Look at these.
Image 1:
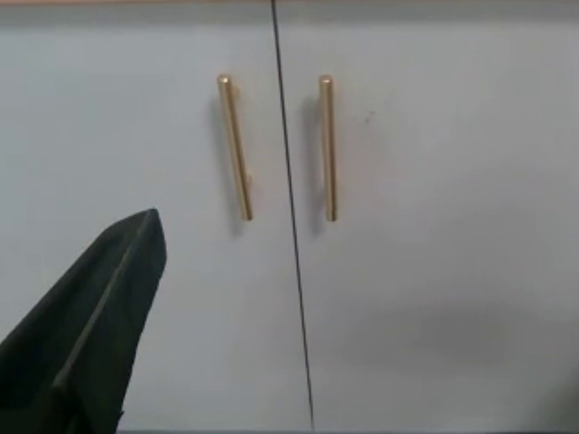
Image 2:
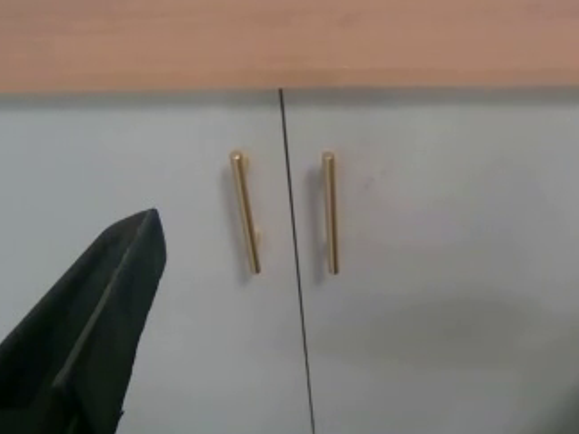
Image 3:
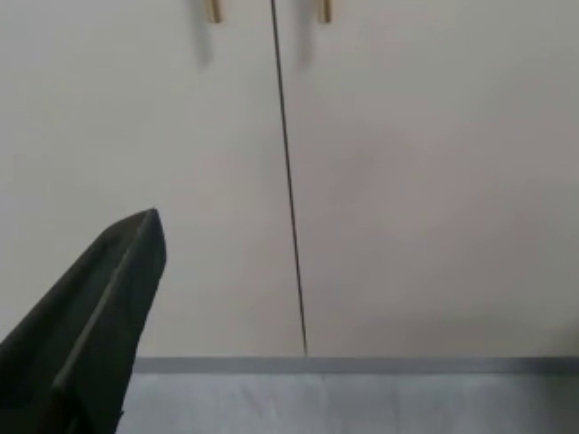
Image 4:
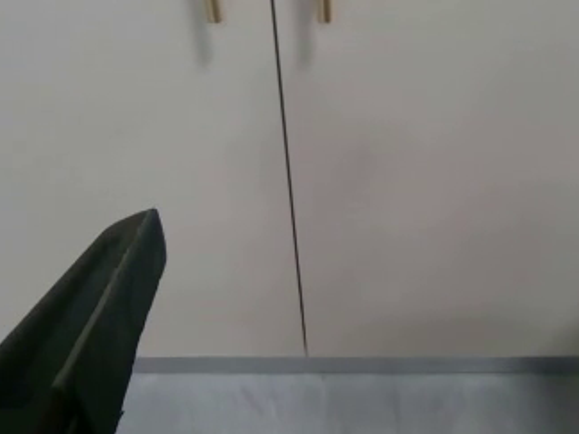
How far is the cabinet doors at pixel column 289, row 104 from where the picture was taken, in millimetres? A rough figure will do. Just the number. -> 515
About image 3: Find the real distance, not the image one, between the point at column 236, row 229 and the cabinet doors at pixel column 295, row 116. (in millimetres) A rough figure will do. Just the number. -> 148
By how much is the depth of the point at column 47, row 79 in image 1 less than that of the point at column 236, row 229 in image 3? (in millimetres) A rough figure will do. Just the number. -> 113
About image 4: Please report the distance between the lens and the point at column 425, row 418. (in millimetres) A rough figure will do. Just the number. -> 797
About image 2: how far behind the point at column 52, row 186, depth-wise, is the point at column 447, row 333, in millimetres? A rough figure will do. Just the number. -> 134
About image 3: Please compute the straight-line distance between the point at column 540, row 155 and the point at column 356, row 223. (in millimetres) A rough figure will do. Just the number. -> 189
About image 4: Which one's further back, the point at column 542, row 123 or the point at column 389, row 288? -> point at column 389, row 288
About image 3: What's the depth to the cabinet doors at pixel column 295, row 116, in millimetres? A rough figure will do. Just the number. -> 522
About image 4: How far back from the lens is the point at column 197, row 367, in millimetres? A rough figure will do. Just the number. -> 861
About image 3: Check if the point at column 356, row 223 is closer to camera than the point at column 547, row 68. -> No.
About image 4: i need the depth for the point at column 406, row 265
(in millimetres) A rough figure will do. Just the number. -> 638
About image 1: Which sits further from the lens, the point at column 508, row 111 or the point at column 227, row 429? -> point at column 227, row 429
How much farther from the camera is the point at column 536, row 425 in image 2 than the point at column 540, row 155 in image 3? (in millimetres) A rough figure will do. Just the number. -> 317
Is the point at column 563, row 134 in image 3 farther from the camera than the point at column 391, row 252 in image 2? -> No.
